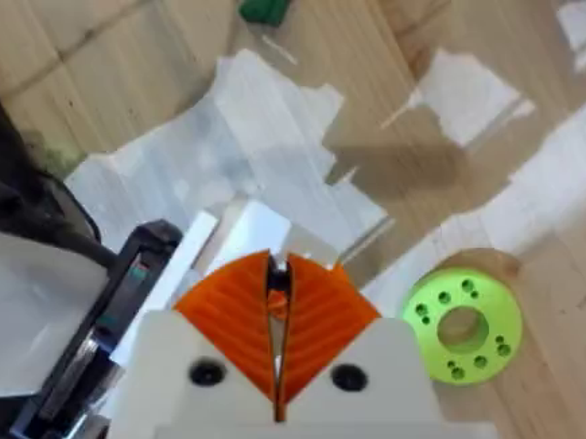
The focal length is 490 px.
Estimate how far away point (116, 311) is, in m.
0.205
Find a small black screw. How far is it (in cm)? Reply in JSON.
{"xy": [348, 376], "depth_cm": 11.8}
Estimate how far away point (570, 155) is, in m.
0.365
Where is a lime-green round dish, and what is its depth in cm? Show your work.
Position in the image: (462, 362)
Edge pixels: (439, 271), (492, 375)
Size in pixels = sqrt((492 - 439)^2 + (375 - 271)^2) = 117 px
Real size ≈ 9.1 cm
Distance = focal length * real size / size in pixels = 490 * 9.1 / 117 = 38.1 cm
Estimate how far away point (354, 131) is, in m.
0.373
